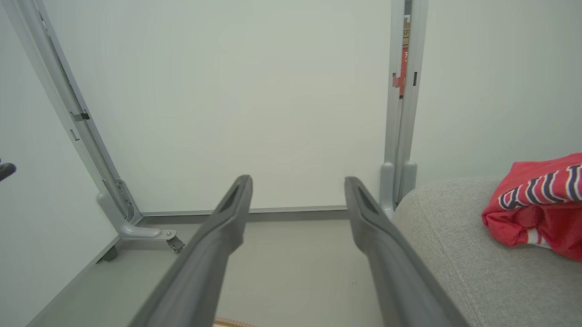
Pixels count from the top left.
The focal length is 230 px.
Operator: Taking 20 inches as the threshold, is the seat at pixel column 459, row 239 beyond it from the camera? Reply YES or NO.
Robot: NO
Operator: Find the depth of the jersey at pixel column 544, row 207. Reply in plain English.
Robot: I'd say 8.7 inches.
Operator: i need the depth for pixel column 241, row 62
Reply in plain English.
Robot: The camera is 24.8 inches from pixel column 241, row 62.
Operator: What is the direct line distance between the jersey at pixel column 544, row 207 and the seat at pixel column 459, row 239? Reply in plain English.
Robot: 3.9 inches
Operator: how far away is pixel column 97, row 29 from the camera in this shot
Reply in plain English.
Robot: Pixel column 97, row 29 sits about 24.5 inches away.
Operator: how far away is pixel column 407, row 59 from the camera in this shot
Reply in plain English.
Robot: Close to 23.3 inches.
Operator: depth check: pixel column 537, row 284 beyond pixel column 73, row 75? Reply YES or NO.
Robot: NO
